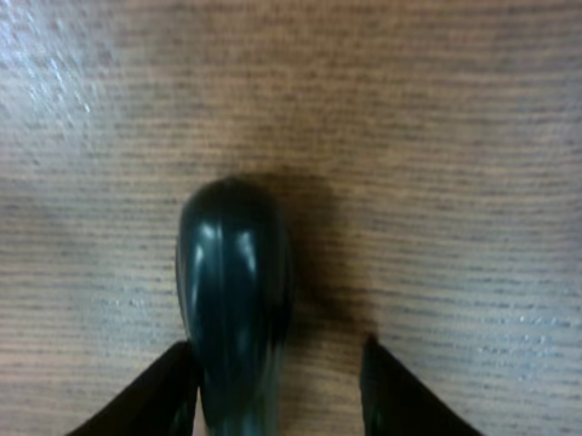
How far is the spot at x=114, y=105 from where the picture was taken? Maybe 8.0 centimetres.
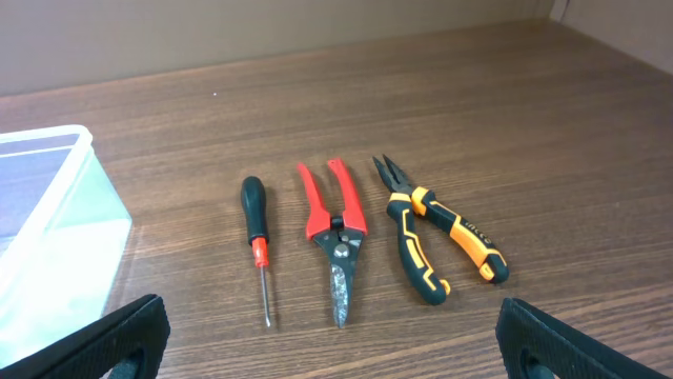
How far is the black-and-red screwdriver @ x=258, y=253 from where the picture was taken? Maybe 26.9 centimetres.
